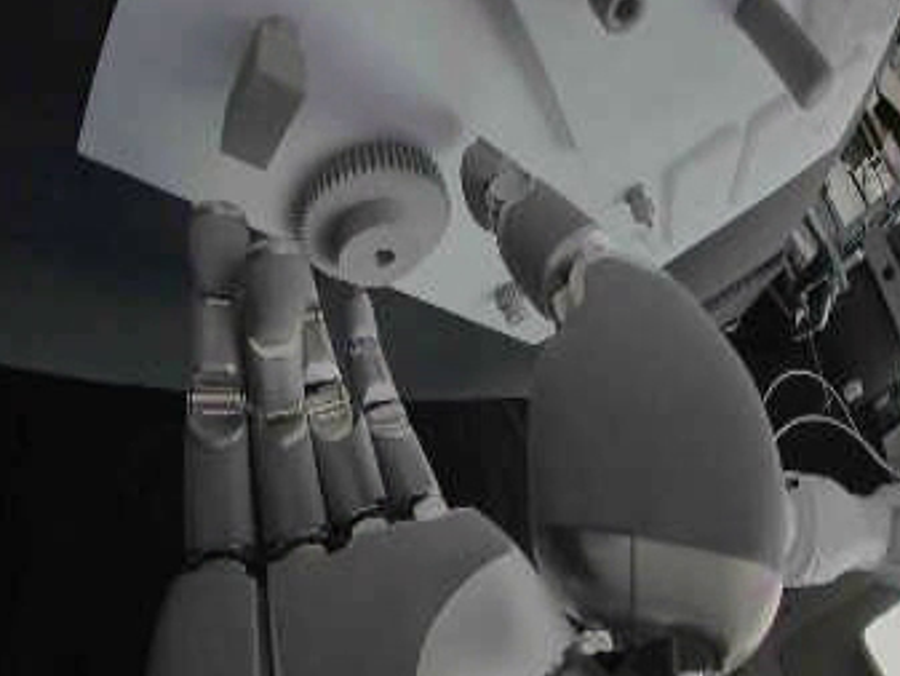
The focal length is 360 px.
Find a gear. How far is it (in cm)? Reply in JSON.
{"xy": [372, 201], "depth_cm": 12.0}
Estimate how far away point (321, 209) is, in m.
0.117
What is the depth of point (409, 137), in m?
0.121
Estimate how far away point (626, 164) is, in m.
0.171
